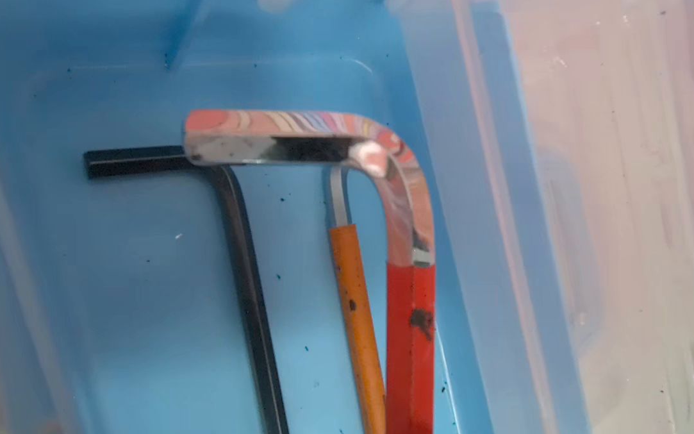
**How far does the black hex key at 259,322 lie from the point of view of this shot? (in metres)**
It's about 0.163 metres away.

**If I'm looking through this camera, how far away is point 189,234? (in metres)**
About 0.159 metres.

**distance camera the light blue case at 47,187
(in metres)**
Somewhere near 0.140 metres.

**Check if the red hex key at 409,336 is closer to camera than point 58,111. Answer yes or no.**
yes

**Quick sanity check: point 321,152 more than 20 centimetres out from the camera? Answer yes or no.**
no

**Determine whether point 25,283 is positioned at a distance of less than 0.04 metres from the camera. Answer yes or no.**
no

